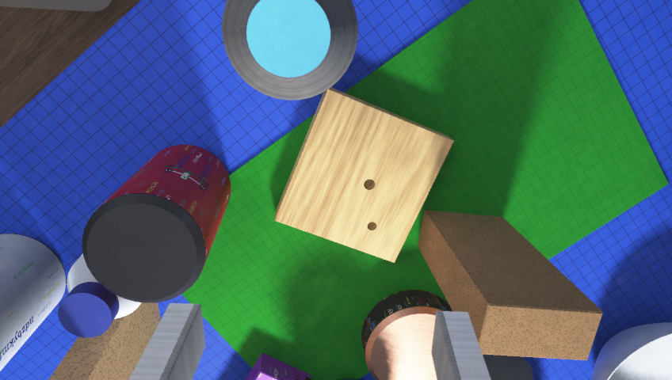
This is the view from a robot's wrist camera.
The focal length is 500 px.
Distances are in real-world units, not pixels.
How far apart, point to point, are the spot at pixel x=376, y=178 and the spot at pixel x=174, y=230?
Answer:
About 162mm
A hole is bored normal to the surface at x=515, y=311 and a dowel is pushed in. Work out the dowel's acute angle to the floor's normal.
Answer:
About 1 deg
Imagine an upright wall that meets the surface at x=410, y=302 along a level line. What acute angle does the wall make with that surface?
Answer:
About 0 deg
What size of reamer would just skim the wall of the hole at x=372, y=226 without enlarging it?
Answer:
About 7mm
